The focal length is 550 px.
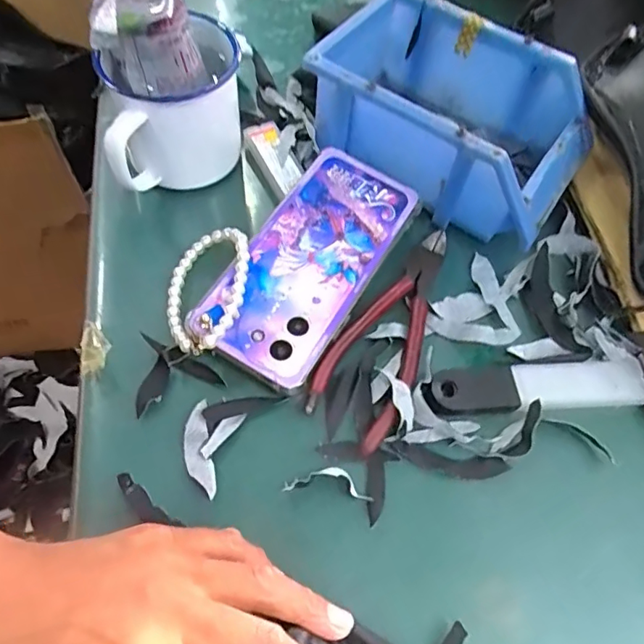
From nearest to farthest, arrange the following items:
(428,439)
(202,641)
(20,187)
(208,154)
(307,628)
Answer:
1. (202,641)
2. (307,628)
3. (428,439)
4. (208,154)
5. (20,187)

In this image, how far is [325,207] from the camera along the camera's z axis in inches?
13.97

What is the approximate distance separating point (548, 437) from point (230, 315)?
19.1 centimetres

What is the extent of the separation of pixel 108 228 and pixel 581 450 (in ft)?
1.033

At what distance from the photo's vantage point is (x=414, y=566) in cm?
27.3

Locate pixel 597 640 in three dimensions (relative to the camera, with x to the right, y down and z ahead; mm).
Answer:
(134, 155, 266)

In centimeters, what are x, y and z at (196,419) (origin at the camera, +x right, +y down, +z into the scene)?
(-6.8, 5.3, 29.6)

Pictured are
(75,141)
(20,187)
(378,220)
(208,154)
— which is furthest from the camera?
(75,141)

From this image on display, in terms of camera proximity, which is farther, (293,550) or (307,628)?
(293,550)

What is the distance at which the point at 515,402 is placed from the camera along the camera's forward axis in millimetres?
308

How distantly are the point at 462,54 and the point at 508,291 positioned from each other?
0.590 ft

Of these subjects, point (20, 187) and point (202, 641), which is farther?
point (20, 187)

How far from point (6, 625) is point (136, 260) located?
0.228 meters

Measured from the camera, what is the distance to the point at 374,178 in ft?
1.212

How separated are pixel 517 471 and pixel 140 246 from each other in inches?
10.65

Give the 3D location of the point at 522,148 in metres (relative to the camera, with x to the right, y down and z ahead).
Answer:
(0.154, -0.133, 0.418)

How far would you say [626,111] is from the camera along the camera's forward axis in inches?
14.62

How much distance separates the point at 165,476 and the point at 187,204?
19.5cm

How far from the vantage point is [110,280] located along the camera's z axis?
34.5 cm

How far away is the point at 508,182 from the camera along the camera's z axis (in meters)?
0.326

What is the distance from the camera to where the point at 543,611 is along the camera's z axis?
0.273 metres

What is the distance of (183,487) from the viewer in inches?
11.04
